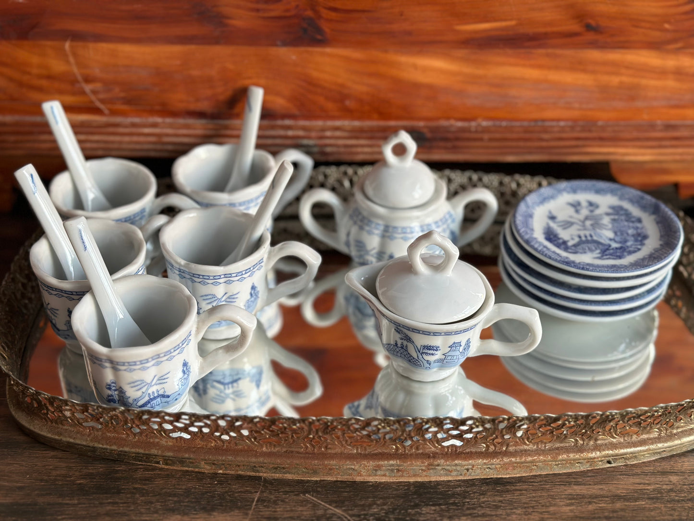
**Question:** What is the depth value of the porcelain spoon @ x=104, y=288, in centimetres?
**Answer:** 41.3 cm

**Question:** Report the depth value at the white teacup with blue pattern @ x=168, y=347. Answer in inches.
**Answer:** 15.8 in

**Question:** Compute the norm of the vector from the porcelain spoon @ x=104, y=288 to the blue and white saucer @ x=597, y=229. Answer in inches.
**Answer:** 9.0 in

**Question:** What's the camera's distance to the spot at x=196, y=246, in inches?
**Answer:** 18.4 in

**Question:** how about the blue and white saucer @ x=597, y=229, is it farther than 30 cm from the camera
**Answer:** yes

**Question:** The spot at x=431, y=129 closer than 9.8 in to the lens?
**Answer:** no

